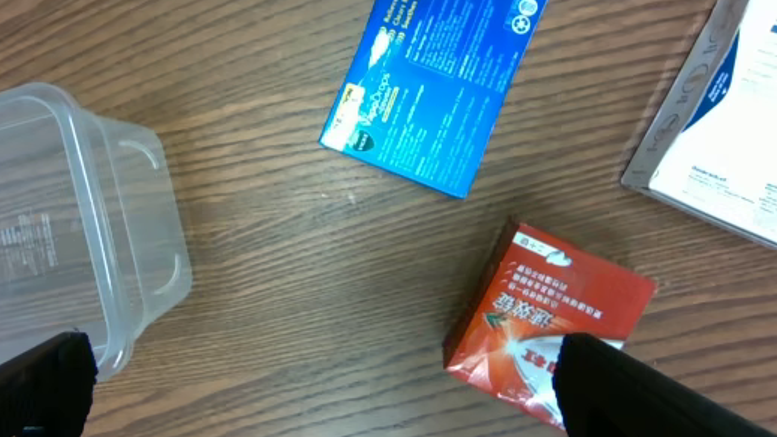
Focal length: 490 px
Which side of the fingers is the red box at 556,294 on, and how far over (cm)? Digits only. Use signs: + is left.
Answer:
-11.7
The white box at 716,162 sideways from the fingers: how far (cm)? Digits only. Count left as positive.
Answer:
-18.2
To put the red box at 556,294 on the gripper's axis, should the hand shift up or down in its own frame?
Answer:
down
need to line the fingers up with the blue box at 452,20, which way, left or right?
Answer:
right
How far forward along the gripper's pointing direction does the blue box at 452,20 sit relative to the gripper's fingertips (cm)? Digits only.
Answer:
18.6
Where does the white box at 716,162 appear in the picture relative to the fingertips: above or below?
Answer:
above
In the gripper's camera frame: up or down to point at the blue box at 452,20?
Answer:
up
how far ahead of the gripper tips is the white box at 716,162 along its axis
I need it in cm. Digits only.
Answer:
13.4
